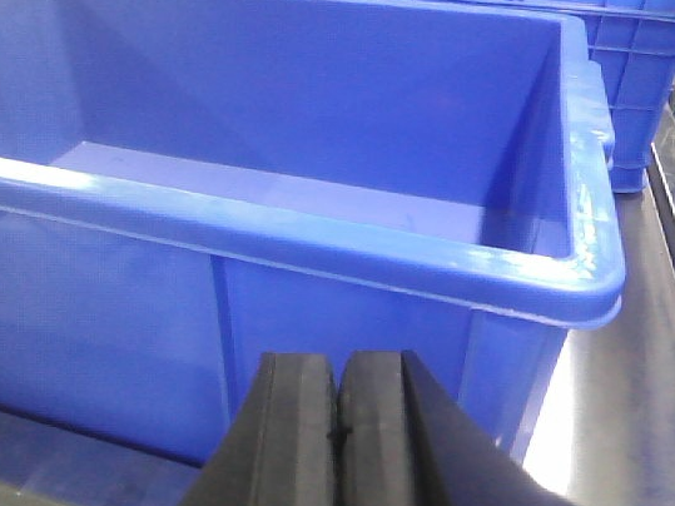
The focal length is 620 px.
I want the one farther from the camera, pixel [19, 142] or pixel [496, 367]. pixel [19, 142]
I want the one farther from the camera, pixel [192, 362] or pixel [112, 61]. pixel [112, 61]
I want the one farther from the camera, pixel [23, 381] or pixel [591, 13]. pixel [591, 13]
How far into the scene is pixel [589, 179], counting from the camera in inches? 9.7
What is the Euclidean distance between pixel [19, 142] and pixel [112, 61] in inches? 4.4
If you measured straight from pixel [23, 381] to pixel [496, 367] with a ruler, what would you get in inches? 9.6
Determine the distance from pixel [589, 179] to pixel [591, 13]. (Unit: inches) 12.7
